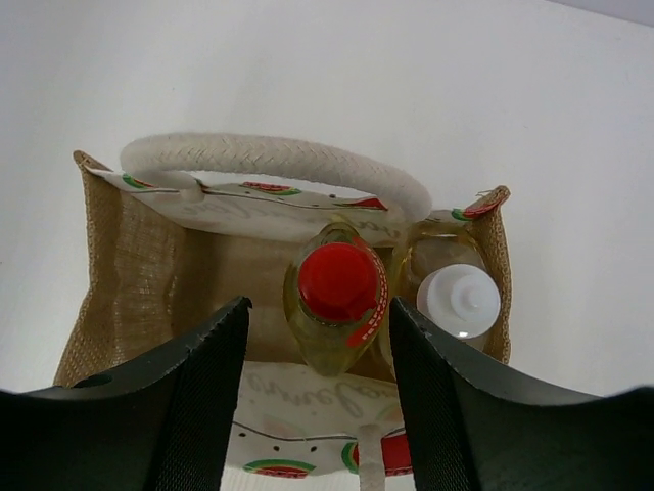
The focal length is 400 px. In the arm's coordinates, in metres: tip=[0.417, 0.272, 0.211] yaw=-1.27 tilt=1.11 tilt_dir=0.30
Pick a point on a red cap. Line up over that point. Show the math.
Red cap: pixel (337, 281)
Where the gripper would land: (316, 303)
Offset right in the image ≈ 0.007 m
Offset up in the image ≈ 0.006 m
Image right, in the arm's axes = (cos(yaw), sin(yaw)) = (cos(-1.27), sin(-1.27)) = (0.296, -0.955)
Image up, in the arm's axes = (-sin(yaw), cos(yaw)) = (0.955, 0.296)
Move = offset right * image right + offset up * image up = 0.007 * (0.296, -0.955) + 0.006 * (0.955, 0.296) = (0.008, -0.005) m
New position = tip + move = (0.417, 0.272) + (0.008, -0.005) = (0.425, 0.267) m
Length of the move = sqrt(0.008^2 + (-0.005)^2) = 0.009 m
Lined up before the move (within 0.02 m)? 0.009 < 0.02, so yes
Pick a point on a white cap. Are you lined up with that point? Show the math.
White cap: pixel (458, 300)
Where the gripper would land: (316, 303)
Offset right in the image ≈ 0.055 m
Offset up in the image ≈ 0.002 m
Image right, in the arm's axes = (cos(yaw), sin(yaw)) = (cos(-1.27), sin(-1.27)) = (0.296, -0.955)
Image up, in the arm's axes = (-sin(yaw), cos(yaw)) = (0.955, 0.296)
Move = offset right * image right + offset up * image up = 0.055 * (0.296, -0.955) + 0.002 * (0.955, 0.296) = (0.018, -0.052) m
New position = tip + move = (0.417, 0.272) + (0.018, -0.052) = (0.435, 0.220) m
Length of the move = sqrt(0.018^2 + (-0.052)^2) = 0.055 m
Lined up (within 0.02 m)? 0.055 >= 0.02, so no
